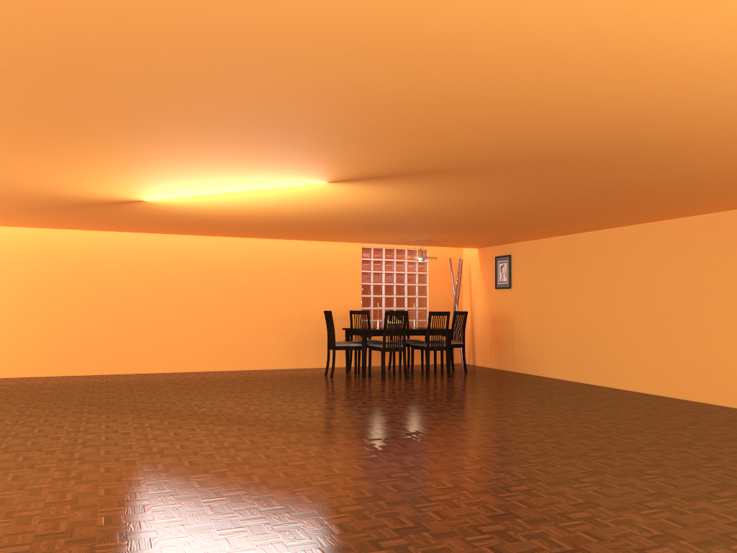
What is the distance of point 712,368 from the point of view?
5713 mm

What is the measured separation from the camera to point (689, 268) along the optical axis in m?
5.96

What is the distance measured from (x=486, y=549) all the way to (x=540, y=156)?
2226 mm

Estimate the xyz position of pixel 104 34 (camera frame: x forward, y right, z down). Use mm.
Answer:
(2037, -844, -771)

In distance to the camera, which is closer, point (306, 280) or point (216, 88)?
point (216, 88)

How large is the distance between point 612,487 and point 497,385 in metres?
3.94

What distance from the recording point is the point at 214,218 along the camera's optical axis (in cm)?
632

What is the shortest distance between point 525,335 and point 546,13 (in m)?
6.77

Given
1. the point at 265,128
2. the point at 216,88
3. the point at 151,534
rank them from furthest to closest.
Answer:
the point at 265,128 > the point at 216,88 > the point at 151,534

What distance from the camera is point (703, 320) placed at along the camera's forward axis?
581cm

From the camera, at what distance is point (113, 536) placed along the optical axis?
2362 millimetres

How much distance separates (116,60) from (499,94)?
4.77 ft

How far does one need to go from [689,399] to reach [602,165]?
3.18 metres

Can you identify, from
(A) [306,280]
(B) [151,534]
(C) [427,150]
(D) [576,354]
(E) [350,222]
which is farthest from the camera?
(A) [306,280]

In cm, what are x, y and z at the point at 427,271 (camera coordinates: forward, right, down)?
(955, 89, -8)

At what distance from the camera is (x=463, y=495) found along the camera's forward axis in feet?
9.50

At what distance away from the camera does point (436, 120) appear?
2.95 meters

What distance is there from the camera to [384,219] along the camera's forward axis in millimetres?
6293

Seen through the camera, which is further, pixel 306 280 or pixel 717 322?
pixel 306 280

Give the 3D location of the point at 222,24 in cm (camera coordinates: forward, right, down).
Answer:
(196, -45, -77)

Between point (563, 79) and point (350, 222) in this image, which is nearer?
point (563, 79)

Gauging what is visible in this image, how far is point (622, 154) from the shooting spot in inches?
141

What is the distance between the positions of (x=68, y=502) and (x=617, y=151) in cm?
323
